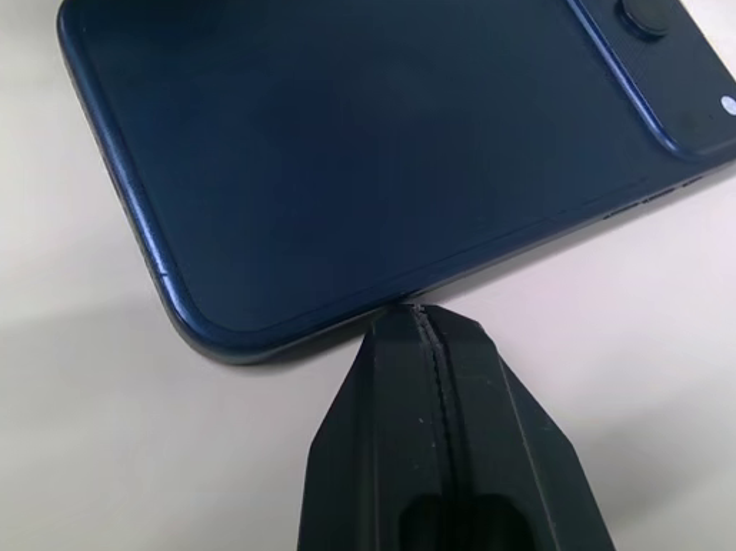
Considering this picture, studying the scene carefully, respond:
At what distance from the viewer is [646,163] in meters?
0.124

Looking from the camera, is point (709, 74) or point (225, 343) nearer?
point (225, 343)

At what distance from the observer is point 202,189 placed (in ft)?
0.303

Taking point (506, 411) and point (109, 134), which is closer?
point (506, 411)

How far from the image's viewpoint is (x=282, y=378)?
9.2cm

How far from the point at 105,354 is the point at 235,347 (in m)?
0.021

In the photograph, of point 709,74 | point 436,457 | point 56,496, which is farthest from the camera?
point 709,74

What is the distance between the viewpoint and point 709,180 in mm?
146

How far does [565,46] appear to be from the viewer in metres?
0.131

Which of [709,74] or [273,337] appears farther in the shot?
[709,74]

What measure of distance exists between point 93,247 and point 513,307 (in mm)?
77

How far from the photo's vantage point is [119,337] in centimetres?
8.9

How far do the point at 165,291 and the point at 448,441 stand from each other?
0.049 metres

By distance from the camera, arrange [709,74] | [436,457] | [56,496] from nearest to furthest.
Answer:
[436,457] < [56,496] < [709,74]

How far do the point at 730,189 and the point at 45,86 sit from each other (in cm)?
16.0

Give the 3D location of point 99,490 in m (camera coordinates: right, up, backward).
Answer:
(-0.039, -0.031, -0.081)

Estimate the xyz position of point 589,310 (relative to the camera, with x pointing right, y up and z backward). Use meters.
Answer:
(0.046, -0.007, -0.117)

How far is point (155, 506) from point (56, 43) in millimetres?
84

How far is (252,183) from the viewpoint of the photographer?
95mm

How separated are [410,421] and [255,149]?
0.056 meters

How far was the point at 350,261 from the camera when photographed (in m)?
0.093

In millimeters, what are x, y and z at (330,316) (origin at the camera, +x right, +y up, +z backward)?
(-6, -7, -92)

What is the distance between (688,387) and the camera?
115 millimetres
